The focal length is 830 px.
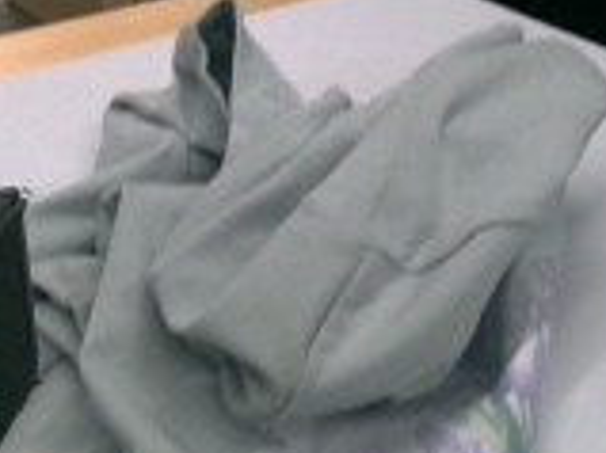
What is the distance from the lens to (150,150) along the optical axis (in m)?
0.332

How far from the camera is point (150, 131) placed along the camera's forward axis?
0.350 metres

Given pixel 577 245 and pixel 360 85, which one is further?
pixel 360 85

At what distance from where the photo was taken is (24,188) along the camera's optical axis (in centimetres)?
35.3

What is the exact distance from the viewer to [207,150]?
0.338m

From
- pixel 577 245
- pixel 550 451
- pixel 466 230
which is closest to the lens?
pixel 466 230

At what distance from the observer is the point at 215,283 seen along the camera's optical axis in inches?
9.09

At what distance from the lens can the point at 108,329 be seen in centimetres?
23.8

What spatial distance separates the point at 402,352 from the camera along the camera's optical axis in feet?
0.713

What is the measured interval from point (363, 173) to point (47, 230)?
0.130 m

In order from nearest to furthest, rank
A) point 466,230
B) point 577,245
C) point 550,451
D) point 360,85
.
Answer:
point 466,230 < point 550,451 < point 577,245 < point 360,85

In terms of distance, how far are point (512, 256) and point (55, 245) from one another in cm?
16.2

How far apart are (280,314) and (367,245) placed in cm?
3.1

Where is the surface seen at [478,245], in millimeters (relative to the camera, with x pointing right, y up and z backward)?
(49, -5, -231)

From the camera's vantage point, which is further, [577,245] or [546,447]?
[577,245]

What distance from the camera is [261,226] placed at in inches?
9.43

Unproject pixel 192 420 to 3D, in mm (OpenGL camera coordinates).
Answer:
(-30, -52, -229)

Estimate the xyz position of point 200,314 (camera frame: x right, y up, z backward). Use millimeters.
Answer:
(-27, -23, -222)

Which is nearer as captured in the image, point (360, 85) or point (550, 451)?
point (550, 451)

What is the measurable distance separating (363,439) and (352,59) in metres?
0.297

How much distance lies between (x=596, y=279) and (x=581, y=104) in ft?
0.303

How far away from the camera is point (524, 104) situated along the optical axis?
264 mm

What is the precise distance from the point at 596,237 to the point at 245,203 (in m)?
0.183
